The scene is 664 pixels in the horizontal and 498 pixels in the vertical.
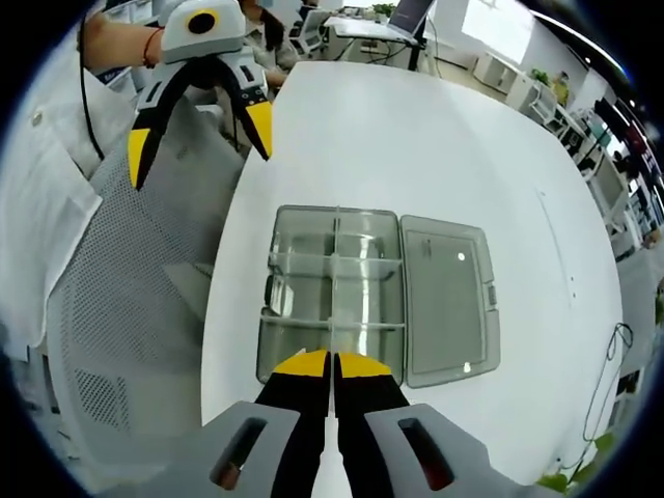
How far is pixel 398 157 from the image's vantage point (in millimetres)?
305

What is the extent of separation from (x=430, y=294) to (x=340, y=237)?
114mm

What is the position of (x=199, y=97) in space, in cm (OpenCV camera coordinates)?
(-64.3, -76.1, 70.9)

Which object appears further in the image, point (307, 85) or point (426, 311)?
point (307, 85)

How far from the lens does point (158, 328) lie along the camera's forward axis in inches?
6.49

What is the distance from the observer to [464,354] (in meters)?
0.174

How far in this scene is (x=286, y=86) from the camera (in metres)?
0.405

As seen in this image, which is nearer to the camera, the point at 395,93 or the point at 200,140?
the point at 200,140

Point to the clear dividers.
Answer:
(334, 291)

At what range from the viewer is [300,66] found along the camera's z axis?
18.50 inches

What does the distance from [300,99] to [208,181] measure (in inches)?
11.04

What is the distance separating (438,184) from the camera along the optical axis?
0.287m

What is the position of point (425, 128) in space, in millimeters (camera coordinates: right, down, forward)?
(180, -244, 347)

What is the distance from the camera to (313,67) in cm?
46.4

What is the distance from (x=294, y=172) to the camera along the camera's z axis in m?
0.285

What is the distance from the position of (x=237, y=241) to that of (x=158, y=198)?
4.38 inches

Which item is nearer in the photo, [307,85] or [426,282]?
[426,282]

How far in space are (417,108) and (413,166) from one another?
21.4cm
